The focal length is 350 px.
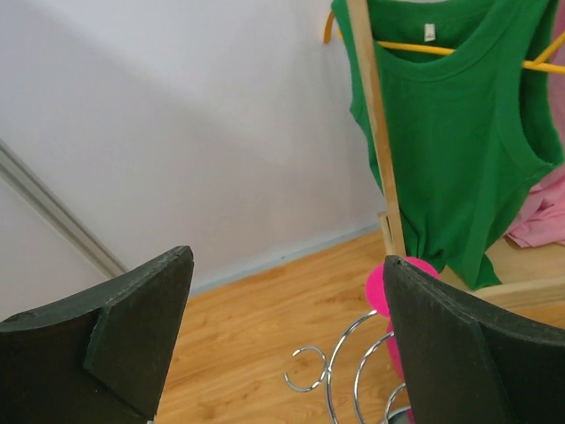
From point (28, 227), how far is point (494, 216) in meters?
0.733

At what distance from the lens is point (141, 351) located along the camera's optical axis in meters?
0.101

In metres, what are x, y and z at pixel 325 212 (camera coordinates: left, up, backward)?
(-0.093, -0.001, -0.761)

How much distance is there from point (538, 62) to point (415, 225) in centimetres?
35.1

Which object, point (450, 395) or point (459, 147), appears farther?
point (459, 147)

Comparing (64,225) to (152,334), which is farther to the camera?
(64,225)

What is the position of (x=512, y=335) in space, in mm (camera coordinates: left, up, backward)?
(-45, -24, -66)

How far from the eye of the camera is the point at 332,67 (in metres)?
0.575

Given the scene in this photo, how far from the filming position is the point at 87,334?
7.5 centimetres

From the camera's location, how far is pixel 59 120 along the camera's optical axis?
0.557 metres

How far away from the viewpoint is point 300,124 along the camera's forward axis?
62.8cm

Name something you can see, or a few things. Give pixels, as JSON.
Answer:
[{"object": "pink glass", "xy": [382, 287]}]

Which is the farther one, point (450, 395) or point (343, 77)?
point (343, 77)

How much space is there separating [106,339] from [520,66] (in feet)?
1.307

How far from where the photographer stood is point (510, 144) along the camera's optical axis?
0.374 meters

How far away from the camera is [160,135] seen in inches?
23.65

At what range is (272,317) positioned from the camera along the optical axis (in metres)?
0.695

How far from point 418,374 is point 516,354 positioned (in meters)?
0.051
